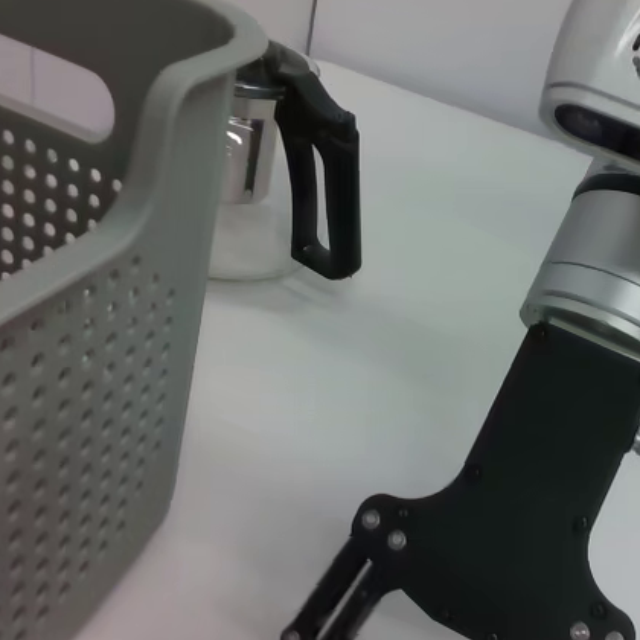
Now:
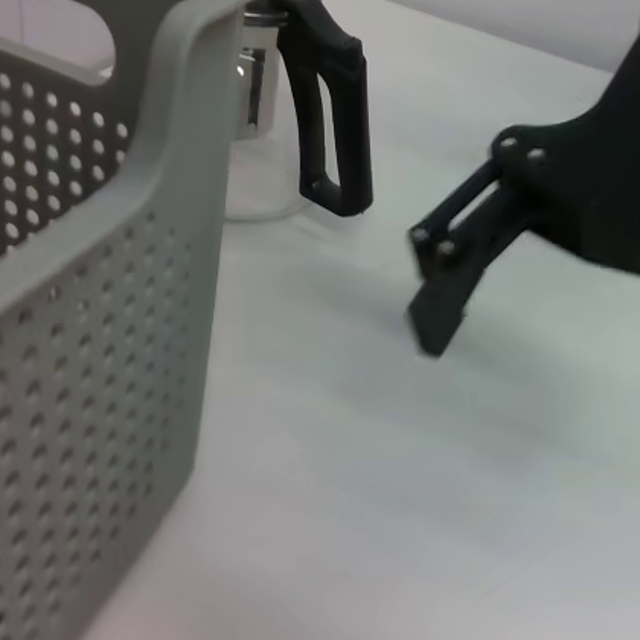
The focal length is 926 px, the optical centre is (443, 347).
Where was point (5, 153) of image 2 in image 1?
[5, 204]
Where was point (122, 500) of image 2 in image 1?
[94, 536]
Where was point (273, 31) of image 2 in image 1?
[271, 103]
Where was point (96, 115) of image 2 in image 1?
[94, 171]
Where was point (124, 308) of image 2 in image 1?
[105, 346]
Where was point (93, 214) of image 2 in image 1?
[78, 253]
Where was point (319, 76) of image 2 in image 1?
[313, 147]
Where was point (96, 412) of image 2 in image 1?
[73, 443]
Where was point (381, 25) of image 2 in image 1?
[380, 104]
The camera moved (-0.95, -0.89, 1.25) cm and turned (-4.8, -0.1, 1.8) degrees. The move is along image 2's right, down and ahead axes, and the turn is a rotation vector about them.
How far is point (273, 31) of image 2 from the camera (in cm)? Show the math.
In image 1: (271, 103)
Lens distortion: small
Corrected for the turn = (271, 103) rotated by (4.8, 0.1, -1.8) degrees = (259, 24)
Disparity in x = 259 - 273 = -14 px
Pixels from centre = 259 - 443 = -184 px
Depth = (focal length · move right - pixels from centre · move ahead) / disparity = (926 · (-0.95) - (-184) · 1.25) / (-14) = (-879.7 - (-230)) / (-14) = -649.7 / (-14) = 46.4 cm
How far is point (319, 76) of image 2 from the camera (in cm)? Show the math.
In image 1: (313, 147)
Lens distortion: small
Corrected for the turn = (313, 147) rotated by (4.8, 0.1, -1.8) degrees = (304, 68)
Disparity in x = 304 - 319 = -15 px
Pixels from centre = 304 - 443 = -139 px
Depth = (focal length · move right - pixels from centre · move ahead) / disparity = (926 · (-0.95) - (-139) · 1.25) / (-15) = (-879.7 - (-173.75)) / (-15) = -705.95 / (-15) = 47.1 cm
